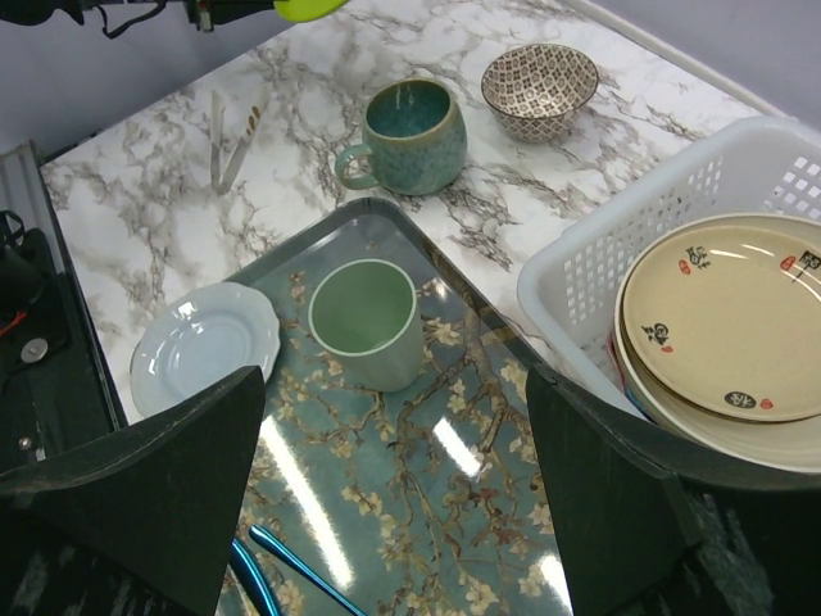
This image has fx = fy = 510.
Query: To slide the white lattice bin at x=760, y=166 to the horizontal centre of the photo, which way should it move, left or right?
Result: left
Query: After flipping this image so top swaps with bottom, is the white lattice bin at x=760, y=166 on the right or left?
Result: right
